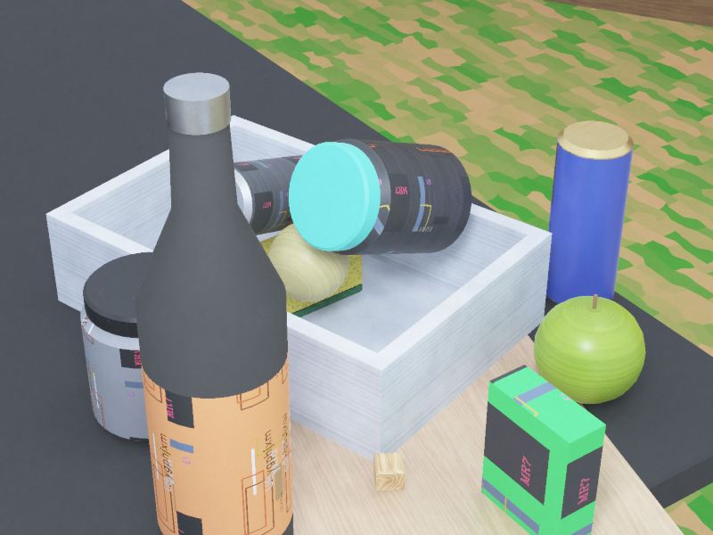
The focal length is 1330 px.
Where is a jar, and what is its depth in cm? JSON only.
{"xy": [380, 197], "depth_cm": 85.6}
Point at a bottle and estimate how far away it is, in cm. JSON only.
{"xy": [213, 340], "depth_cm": 63.9}
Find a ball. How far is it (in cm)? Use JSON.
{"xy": [307, 267], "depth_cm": 90.4}
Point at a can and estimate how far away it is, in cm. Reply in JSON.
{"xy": [587, 209], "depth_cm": 93.4}
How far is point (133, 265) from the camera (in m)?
0.854
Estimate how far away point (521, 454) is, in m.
0.769
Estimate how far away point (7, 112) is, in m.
1.257
